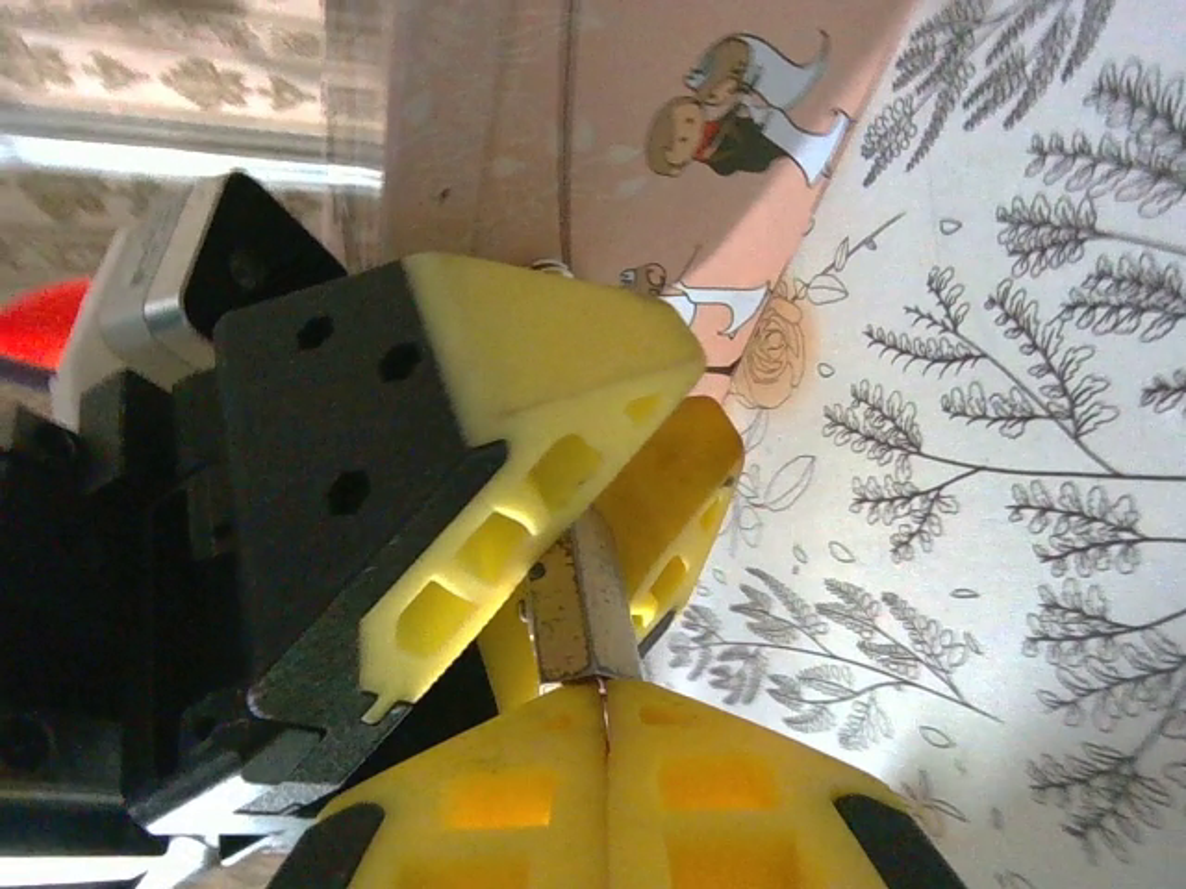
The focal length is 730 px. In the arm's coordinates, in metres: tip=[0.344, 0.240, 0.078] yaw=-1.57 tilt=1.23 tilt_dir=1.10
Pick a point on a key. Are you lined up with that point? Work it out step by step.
Key: at (586, 619)
Where the gripper would land if it went straight down: (607, 719)
Offset right in the picture ~ 0.000 m
Offset up in the picture ~ 0.013 m
Picture right, in the arm's axes = (cos(yaw), sin(yaw)) = (cos(-1.57), sin(-1.57)) = (0.001, -1.000)
Picture up, in the arm's axes = (-sin(yaw), cos(yaw)) = (1.000, 0.001)
Move = offset right * picture right + offset up * picture up = 0.000 * (0.001, -1.000) + 0.013 * (1.000, 0.001) = (0.013, 0.000) m
Target = tip + move = (0.344, 0.240) + (0.013, 0.000) = (0.357, 0.240) m
Distance to move = sqrt(0.013**2 + 0.000**2) = 0.013 m
Lined up (within 0.02 m)? 0.013 < 0.02, so yes
